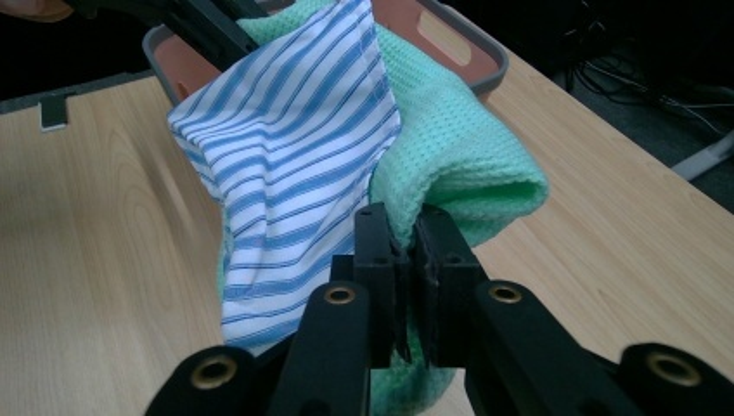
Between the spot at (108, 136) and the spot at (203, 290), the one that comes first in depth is the spot at (203, 290).
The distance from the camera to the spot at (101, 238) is 30 cm.
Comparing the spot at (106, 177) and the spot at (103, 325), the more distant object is the spot at (106, 177).
